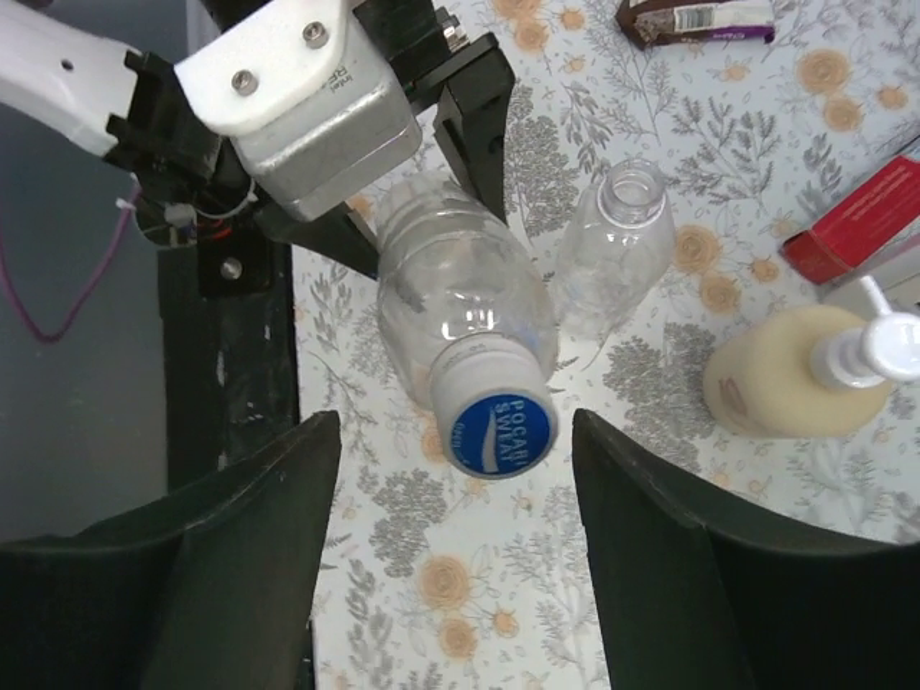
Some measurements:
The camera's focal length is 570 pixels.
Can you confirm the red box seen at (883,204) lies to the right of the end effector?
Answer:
yes
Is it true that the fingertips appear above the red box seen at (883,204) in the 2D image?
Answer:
no
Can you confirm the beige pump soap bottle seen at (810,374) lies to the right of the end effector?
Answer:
yes
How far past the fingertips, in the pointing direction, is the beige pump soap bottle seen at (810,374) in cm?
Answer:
10.1 centimeters
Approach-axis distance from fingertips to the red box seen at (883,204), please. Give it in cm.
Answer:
24.4 centimeters
